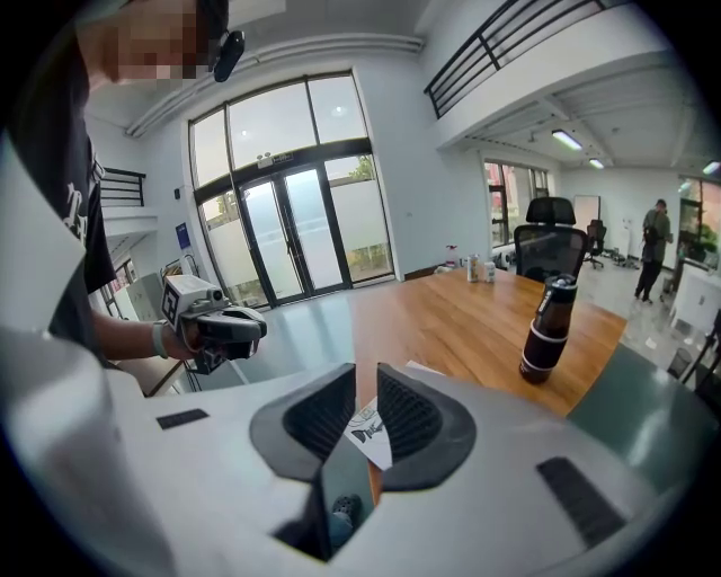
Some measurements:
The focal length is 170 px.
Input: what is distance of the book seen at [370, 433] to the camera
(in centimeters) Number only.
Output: 29.5
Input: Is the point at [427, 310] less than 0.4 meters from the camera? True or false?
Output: false
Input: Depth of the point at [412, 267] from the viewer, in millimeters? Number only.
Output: 3215
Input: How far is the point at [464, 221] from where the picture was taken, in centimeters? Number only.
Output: 311.7
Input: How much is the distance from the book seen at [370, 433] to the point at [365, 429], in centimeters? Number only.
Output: 1.3
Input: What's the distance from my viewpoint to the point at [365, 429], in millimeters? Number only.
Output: 304
